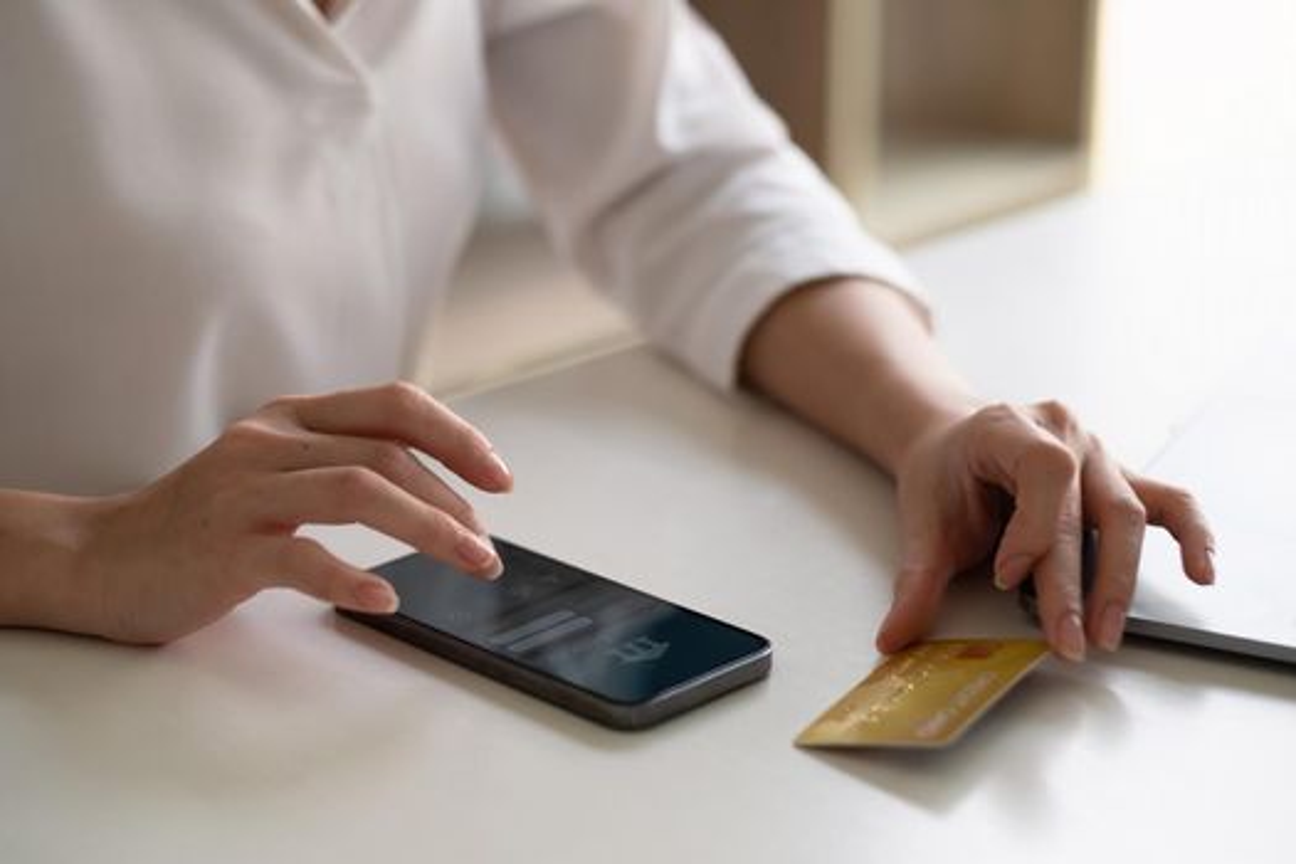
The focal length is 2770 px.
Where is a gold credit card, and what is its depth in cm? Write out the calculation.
Location: (924, 694)
Edge pixels: (798, 744), (1047, 648)
Size in pixels = sqrt((1047 - 798)^2 + (744 - 648)^2) = 267 px
Real size: about 7.7 cm
Distance = focal length * real size / size in pixels = 2770 * 7.7 / 267 = 79.9 cm
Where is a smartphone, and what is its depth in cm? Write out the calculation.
Location: (571, 638)
Edge pixels: (344, 613), (759, 677)
Size in pixels = sqrt((759 - 344)^2 + (677 - 613)^2) = 420 px
Real size: about 12.6 cm
Distance = focal length * real size / size in pixels = 2770 * 12.6 / 420 = 83.1 cm
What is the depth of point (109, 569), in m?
0.843
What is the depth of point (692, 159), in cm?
118.6
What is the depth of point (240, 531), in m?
0.832
